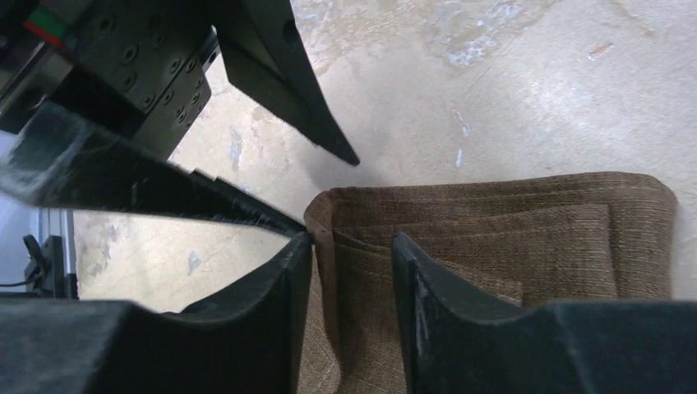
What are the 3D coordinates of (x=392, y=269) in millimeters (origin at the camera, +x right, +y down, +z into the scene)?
(17, 30, 161)

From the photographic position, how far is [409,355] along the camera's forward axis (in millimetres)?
115

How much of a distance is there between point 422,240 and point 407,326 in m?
0.06

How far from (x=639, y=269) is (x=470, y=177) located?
7.4 cm

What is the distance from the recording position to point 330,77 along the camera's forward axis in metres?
0.24

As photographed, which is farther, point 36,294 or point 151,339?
point 36,294

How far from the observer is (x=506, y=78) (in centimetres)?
17.1

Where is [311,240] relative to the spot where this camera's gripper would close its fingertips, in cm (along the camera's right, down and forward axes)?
(-1.9, 0.2, 1.7)

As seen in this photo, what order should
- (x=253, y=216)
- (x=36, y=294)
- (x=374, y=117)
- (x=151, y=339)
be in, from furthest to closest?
(x=36, y=294) > (x=374, y=117) > (x=253, y=216) > (x=151, y=339)

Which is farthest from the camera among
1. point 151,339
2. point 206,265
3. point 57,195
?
point 206,265

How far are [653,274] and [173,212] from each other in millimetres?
163

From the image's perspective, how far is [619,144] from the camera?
139mm

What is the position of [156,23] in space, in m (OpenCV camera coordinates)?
(-0.056, -0.050, 0.099)

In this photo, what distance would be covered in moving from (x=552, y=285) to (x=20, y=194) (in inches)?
6.43

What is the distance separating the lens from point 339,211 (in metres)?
0.19

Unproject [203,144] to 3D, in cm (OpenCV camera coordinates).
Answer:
(-13.1, -5.1, 30.6)

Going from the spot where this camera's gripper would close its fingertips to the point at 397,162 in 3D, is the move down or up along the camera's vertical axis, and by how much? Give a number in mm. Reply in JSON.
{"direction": "up", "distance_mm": 37}

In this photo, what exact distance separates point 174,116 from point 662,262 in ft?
0.61

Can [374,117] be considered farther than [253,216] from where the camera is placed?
Yes

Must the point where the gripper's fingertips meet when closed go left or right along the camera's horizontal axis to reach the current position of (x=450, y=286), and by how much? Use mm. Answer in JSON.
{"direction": "right", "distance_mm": 25}

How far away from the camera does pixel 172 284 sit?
284 mm

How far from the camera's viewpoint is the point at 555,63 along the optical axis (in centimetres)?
16.0

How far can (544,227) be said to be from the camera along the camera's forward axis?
142mm

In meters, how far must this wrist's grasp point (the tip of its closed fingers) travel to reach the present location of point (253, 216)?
0.04

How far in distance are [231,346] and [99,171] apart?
0.191ft

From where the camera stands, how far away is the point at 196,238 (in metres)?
0.28

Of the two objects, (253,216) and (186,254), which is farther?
(186,254)
